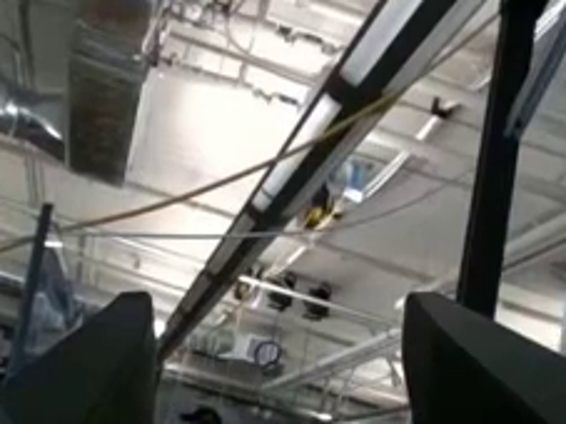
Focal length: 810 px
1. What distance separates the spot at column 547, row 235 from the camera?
It's roughly 421.2 centimetres from the lens.
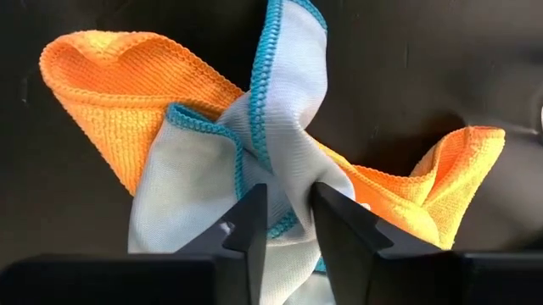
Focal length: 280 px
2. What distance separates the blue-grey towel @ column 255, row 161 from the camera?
It's roughly 11.3 centimetres from the lens.
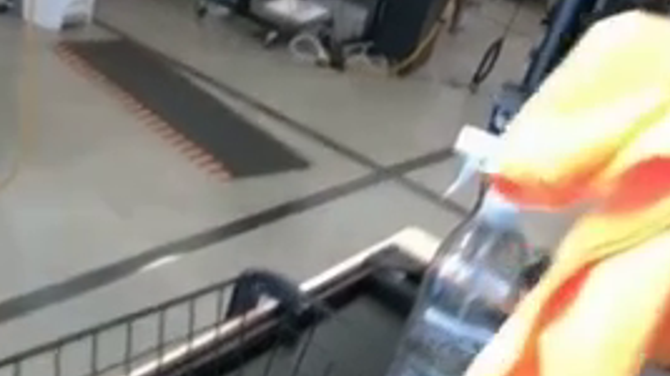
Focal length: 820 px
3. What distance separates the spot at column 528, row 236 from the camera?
It's roughly 65.0 centimetres from the lens.
